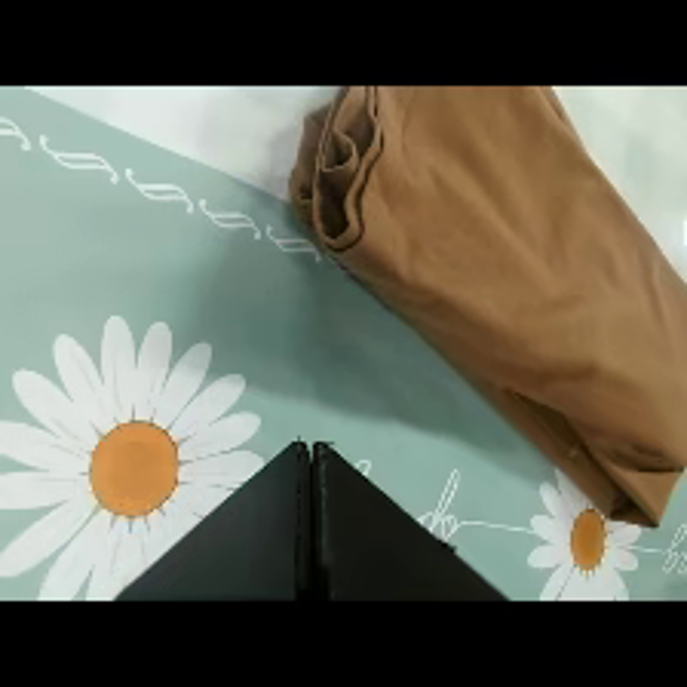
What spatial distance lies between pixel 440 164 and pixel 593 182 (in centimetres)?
12.5

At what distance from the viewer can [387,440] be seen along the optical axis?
37.4 cm

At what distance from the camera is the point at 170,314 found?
1.006 ft

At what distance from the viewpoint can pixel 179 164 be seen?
31.3 centimetres

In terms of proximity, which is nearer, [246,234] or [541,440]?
[246,234]

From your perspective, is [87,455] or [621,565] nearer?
[87,455]

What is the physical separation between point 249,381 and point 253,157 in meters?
0.102

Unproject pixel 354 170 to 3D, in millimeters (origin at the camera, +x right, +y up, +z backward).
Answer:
(16, 86, -342)

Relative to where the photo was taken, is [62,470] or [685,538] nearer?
[62,470]

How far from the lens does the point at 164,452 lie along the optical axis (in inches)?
11.87

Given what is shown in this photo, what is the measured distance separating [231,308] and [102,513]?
102 mm

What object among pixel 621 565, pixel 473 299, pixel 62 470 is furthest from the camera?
pixel 621 565

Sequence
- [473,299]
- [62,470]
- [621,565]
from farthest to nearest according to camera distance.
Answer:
[621,565] → [473,299] → [62,470]

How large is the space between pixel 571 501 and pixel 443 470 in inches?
4.65

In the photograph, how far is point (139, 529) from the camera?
29.3 cm

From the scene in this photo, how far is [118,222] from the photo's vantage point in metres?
0.296

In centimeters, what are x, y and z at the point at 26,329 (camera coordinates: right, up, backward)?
(-10.9, 1.0, -27.2)

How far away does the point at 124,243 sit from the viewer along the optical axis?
0.972 ft

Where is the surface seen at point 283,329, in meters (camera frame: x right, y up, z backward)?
(-0.017, 0.012, -0.340)

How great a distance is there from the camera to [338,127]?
1.170 feet

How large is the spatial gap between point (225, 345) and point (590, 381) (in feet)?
0.661

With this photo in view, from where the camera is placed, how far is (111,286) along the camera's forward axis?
29.2cm

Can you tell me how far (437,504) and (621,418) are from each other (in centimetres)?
11.6
